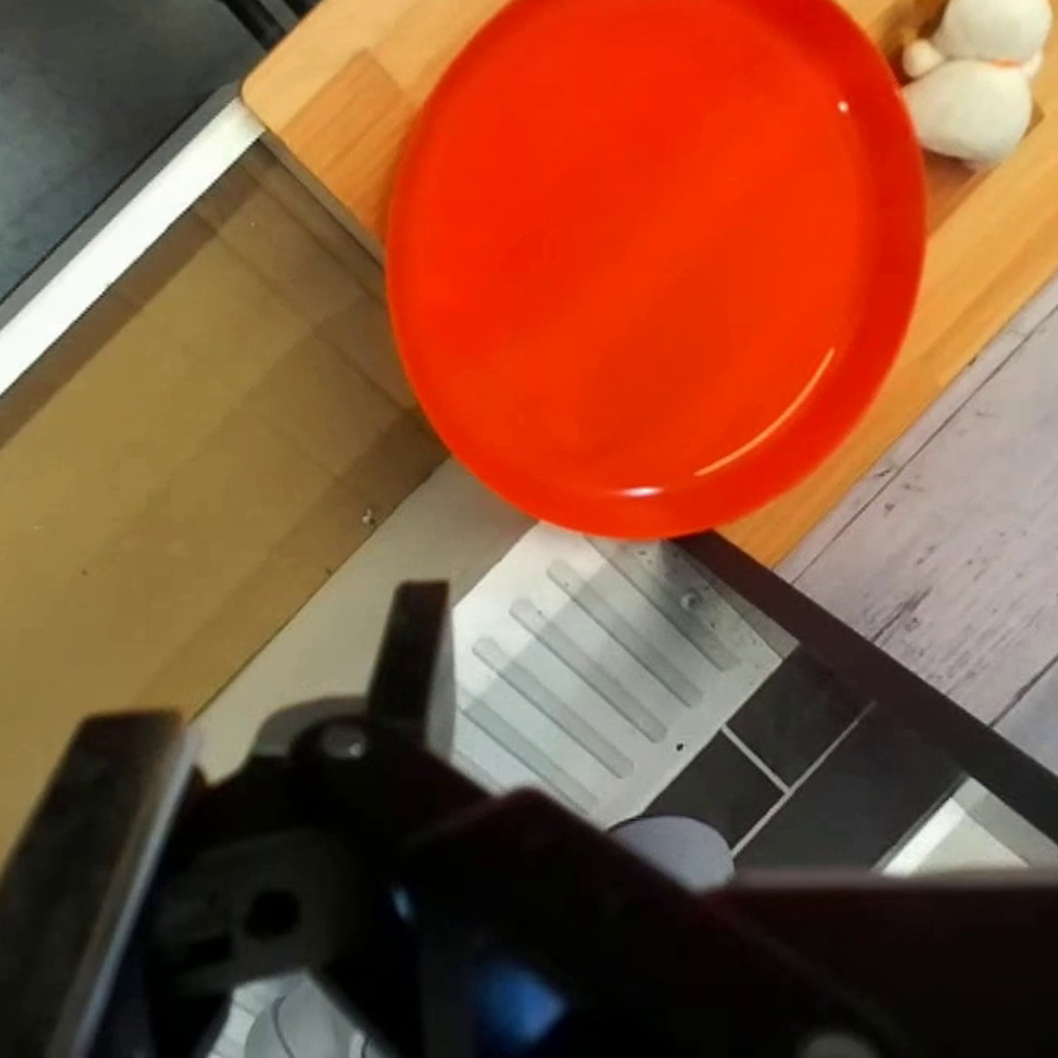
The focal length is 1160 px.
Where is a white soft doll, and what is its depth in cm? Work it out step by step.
Position in the image: (973, 67)
Edges: (906, 46), (1034, 74)
Size in the image = sqrt((1034 - 906)^2 + (74 - 46)^2) = 131 px
True size ≈ 4.1 cm
Distance from the camera = focal length * true size / size in the image = 1160 * 4.1 / 131 = 36.3 cm
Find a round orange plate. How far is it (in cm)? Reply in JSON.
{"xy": [657, 233], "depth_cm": 37.2}
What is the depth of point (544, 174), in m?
0.354
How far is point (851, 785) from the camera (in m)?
0.386
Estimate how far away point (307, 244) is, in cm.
42.7
